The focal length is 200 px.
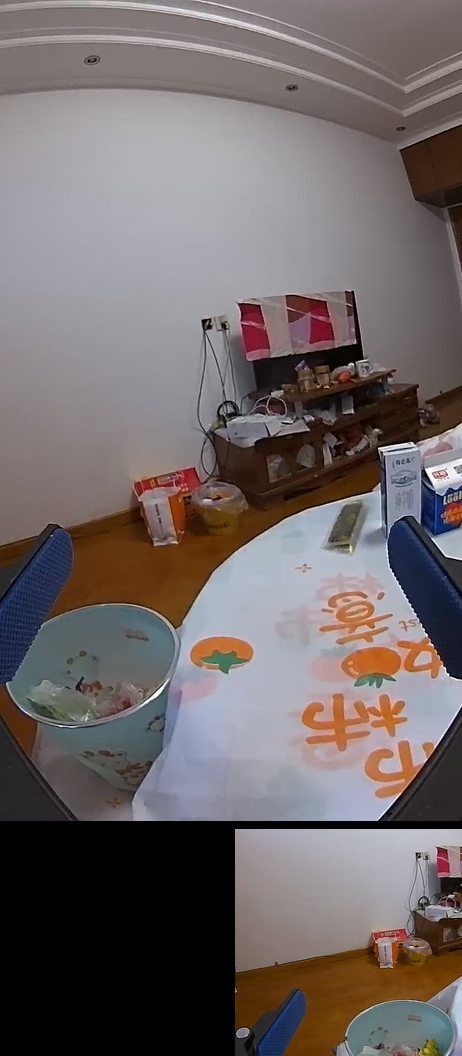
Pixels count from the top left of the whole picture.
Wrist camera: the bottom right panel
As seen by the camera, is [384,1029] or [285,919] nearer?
[384,1029]

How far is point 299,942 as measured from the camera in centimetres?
209.4

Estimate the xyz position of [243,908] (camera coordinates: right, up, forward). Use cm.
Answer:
(-110.9, 33.6, 187.1)

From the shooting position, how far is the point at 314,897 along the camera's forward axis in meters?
1.979

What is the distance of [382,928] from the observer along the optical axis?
2.200m

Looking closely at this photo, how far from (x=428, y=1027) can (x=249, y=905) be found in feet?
6.482

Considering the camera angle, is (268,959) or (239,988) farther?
(268,959)

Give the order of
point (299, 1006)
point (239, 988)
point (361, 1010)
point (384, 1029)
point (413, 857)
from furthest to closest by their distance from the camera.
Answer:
point (413, 857), point (239, 988), point (361, 1010), point (384, 1029), point (299, 1006)

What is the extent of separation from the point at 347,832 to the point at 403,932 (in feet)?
3.926

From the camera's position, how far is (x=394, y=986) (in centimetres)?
158.8

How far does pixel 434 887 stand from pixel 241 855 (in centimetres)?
217.8

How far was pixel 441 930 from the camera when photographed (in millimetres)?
1819

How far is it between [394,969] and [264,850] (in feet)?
5.679

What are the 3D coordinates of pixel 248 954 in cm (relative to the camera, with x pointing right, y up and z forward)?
(-110.8, -13.6, 202.7)

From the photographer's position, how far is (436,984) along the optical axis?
1491 mm

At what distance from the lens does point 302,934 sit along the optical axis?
207.5 cm

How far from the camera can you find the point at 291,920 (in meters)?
2.012

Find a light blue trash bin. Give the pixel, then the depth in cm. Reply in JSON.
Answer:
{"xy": [402, 1050], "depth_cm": 44.4}
